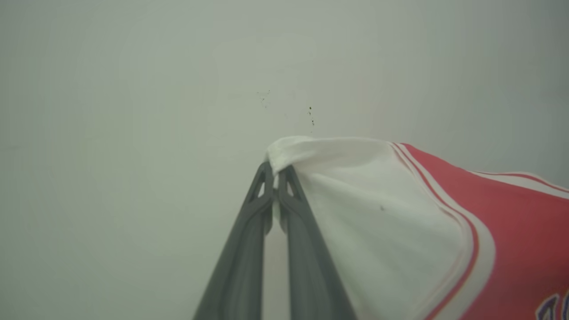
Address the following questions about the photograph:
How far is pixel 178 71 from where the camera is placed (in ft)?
1.487

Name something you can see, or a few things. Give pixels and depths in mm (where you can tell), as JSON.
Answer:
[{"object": "white sleeve", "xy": [378, 213]}, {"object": "plain pale wall", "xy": [133, 111], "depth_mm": 402}, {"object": "garment", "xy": [520, 231]}]

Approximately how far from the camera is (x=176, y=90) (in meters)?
0.453
